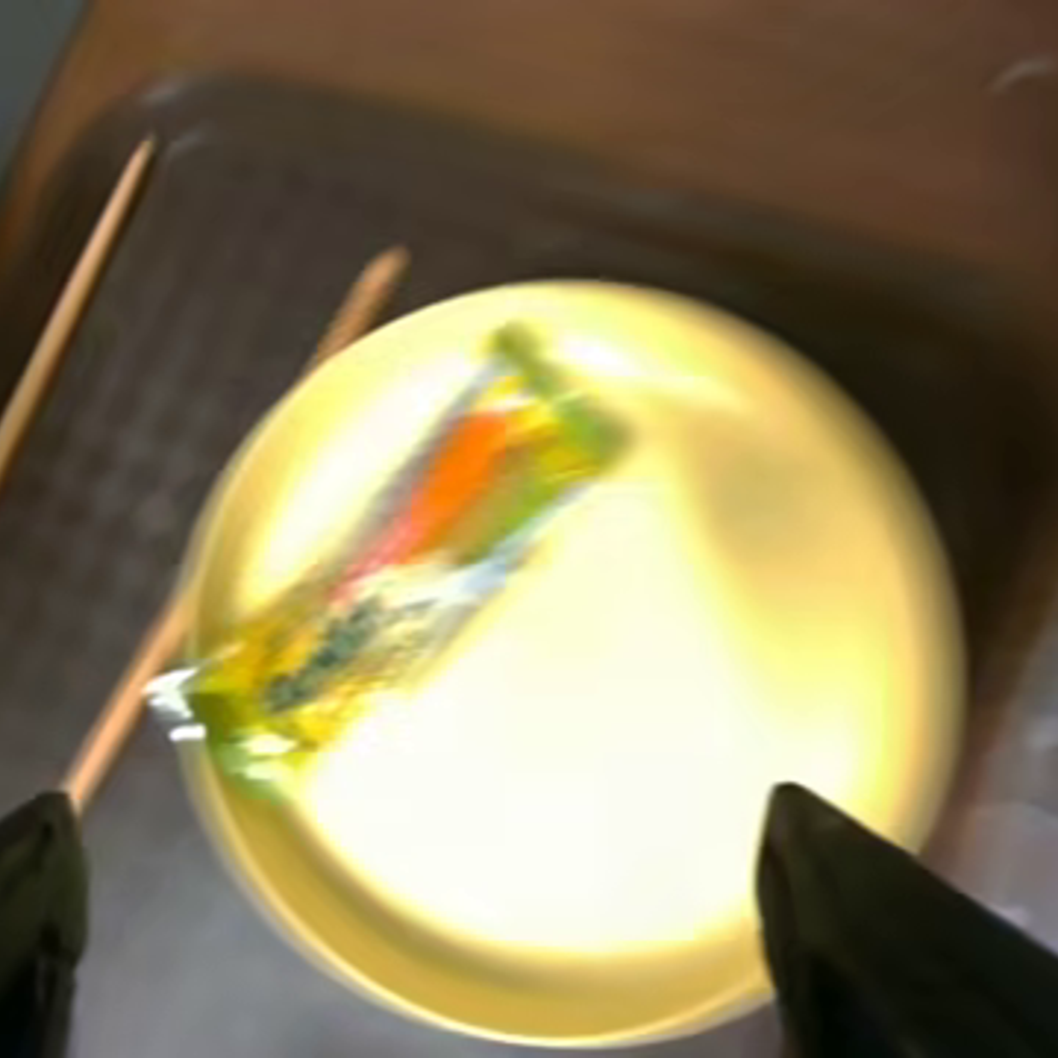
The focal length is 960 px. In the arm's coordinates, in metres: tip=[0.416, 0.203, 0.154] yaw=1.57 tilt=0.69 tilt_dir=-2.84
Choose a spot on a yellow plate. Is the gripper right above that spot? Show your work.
Yellow plate: pixel (501, 865)
Where the gripper would land: (550, 794)
Error right in the image ≈ -0.013 m
Error up in the image ≈ -0.017 m
Image right, in the arm's axes = (cos(yaw), sin(yaw)) = (cos(1.57), sin(1.57)) = (0.001, 1.000)
Image up, in the arm's axes = (-sin(yaw), cos(yaw)) = (-1.000, 0.001)
Move = error right × image right + error up × image up = -0.013 × (0.001, 1.000) + (-0.017) × (-1.000, 0.001) = (0.017, -0.013) m
Goal = tip + move = (0.416, 0.203) + (0.017, -0.013) = (0.433, 0.190) m
Distance to move = √(0.017² + (-0.013)²) = 0.021 m
Lined up (within 0.02 m)? 0.021 ≥ 0.02, so no
